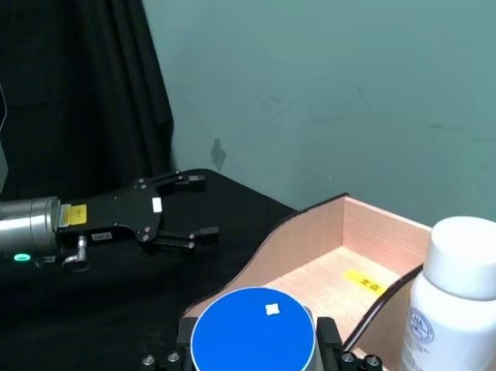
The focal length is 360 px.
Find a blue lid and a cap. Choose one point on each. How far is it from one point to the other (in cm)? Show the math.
Blue lid: pixel (248, 351), depth: about 12.9 cm
Cap: pixel (472, 253), depth: about 15.5 cm
Difference across the image: about 10.4 cm
Depth difference = 15.5 - 12.9 = 2.6 cm
Total distance = sqrt(difference across the image^2 + depth difference^2) = sqrt(10.4^2 + 2.6^2) = 10.7 cm
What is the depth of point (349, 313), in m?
0.277
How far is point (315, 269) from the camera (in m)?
0.330
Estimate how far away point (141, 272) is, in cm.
49.8
